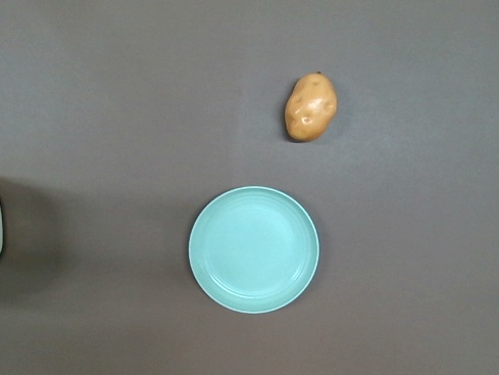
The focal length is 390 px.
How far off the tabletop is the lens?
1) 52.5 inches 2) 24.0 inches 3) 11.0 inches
2
